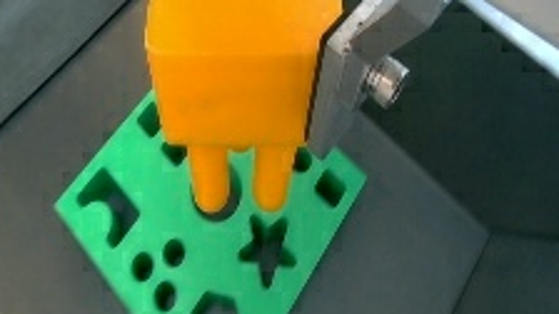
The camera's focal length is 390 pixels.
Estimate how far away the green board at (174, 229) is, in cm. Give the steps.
True size: about 23.9 cm
Edges: (79, 174), (295, 300)
Size in pixels = sqrt((295 - 79)^2 + (300 - 174)^2) = 250 px
Depth = focal length * true size / size in pixels = 390 * 23.9 / 250 = 37.3 cm
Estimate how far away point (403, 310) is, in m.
0.403
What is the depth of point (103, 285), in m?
0.418
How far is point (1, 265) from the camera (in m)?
0.426
